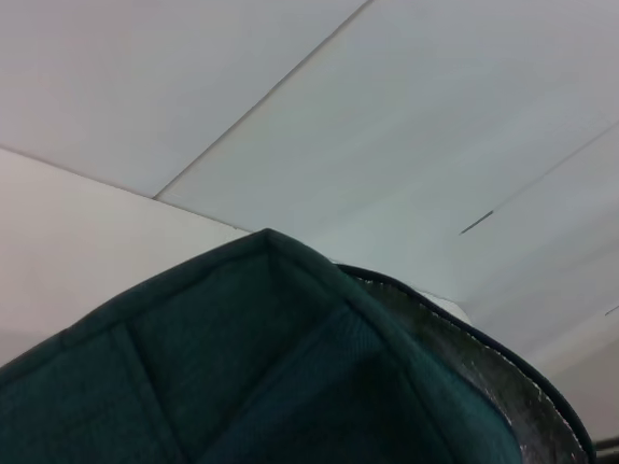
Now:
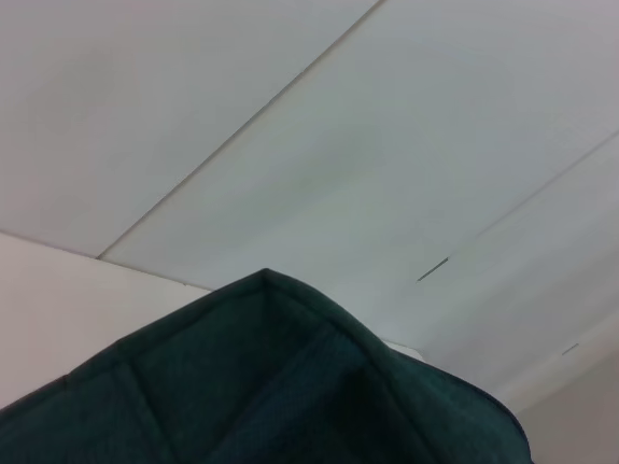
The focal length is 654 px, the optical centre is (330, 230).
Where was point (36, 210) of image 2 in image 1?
[96, 149]
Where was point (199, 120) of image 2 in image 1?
[252, 62]
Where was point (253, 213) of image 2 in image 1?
[301, 159]
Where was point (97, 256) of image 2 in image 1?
[153, 196]
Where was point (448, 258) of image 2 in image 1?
[493, 211]
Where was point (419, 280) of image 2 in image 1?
[462, 233]
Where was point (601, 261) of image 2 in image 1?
out of view
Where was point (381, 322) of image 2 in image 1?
[423, 274]
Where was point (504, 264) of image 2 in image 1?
[550, 219]
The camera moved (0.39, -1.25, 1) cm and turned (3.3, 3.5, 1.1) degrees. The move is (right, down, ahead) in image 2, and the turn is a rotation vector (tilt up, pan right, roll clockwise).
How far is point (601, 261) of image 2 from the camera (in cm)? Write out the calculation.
Same point in image 1: out of view, so can't triangulate
Depth ~ 92.3 cm
